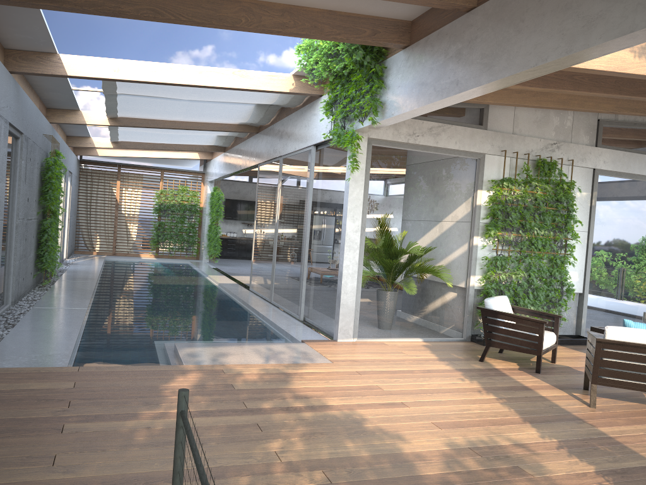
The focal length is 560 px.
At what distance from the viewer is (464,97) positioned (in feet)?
16.5

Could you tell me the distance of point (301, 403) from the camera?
15.1ft

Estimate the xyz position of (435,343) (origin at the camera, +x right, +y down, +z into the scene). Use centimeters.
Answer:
(153, 136, 759)

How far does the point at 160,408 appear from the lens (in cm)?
423

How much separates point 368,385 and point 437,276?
285 cm

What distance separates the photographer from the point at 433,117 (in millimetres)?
7582

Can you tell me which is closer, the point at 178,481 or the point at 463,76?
the point at 178,481

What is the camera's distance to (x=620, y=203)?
8786mm

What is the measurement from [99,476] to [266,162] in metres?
8.81

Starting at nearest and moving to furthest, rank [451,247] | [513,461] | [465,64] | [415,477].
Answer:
1. [415,477]
2. [513,461]
3. [465,64]
4. [451,247]

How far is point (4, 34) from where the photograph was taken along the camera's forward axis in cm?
636

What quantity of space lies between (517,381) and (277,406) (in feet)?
9.09

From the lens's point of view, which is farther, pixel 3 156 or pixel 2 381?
pixel 3 156

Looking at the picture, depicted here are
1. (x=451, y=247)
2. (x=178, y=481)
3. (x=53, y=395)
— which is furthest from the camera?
(x=451, y=247)

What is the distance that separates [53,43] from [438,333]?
20.2 feet

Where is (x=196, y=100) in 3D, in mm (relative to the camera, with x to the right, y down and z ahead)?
(-2260, -2530, 9995)

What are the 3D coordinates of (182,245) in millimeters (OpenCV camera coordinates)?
(-4905, 99, 19550)

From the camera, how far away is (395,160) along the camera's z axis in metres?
7.42

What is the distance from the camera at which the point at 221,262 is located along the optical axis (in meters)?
19.5

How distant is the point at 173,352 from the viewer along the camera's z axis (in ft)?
20.8

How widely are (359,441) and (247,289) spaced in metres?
8.59

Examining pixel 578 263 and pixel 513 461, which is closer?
pixel 513 461

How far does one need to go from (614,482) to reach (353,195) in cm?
448
